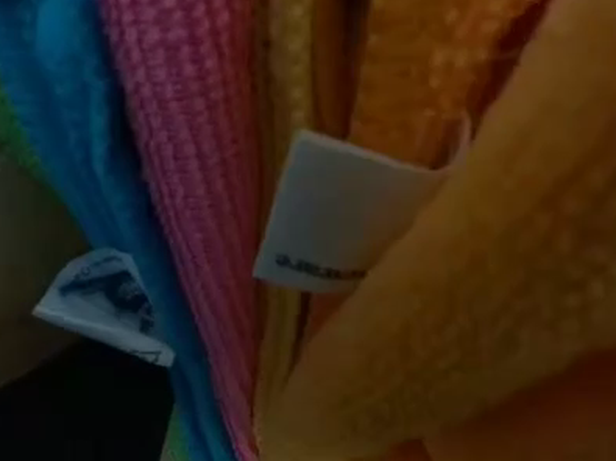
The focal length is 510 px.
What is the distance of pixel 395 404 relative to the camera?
68mm

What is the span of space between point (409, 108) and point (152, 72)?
0.029m

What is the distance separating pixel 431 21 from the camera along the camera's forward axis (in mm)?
55

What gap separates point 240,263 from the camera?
0.067 metres

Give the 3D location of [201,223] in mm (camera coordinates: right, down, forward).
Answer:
(-14, -1, 64)

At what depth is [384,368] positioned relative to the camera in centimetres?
6.7

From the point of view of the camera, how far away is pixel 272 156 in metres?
0.062

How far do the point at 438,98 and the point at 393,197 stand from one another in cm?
1.2

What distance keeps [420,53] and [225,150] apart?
24 millimetres

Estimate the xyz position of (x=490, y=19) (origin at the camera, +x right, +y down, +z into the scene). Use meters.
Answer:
(0.019, -0.022, 0.055)

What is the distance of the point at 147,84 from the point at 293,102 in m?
0.017

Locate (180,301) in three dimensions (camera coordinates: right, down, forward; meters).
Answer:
(-0.018, 0.010, 0.069)

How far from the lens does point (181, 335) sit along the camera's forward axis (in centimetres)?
7.1

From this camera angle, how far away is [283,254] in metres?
0.063

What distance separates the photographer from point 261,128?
6.1 cm

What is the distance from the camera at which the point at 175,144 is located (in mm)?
59

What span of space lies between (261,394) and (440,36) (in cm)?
5.3
